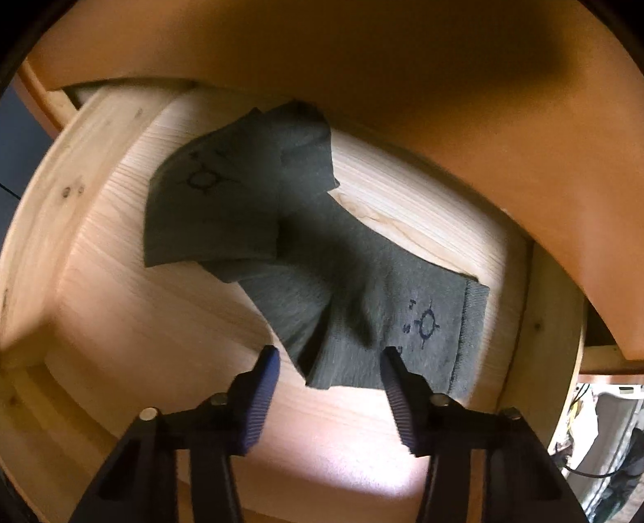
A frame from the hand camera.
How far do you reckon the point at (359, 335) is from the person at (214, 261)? I can't see the person here.
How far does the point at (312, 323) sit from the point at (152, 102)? ~21.0 cm
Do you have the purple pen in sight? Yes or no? no
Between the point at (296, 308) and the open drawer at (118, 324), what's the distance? It comes to 11.6 cm.
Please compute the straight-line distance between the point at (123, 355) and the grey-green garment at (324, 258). Approximately 14.0 cm.
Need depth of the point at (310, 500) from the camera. About 10.6 cm.
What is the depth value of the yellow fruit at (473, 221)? The camera can't see the yellow fruit from here.
